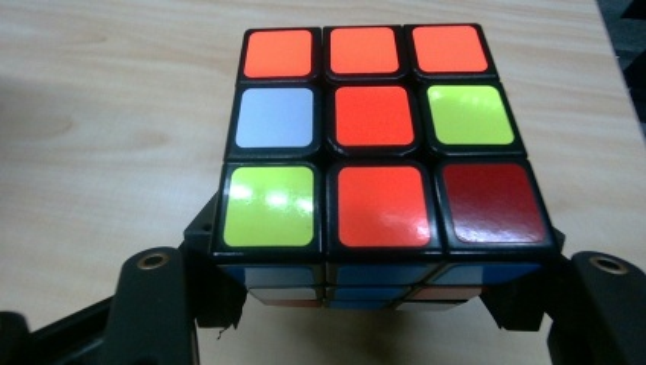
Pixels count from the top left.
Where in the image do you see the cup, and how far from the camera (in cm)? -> Not visible
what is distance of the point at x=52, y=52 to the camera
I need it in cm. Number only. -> 18.9
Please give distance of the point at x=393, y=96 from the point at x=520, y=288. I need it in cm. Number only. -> 4.7
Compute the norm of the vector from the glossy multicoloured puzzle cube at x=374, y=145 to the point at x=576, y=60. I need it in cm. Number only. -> 19.1
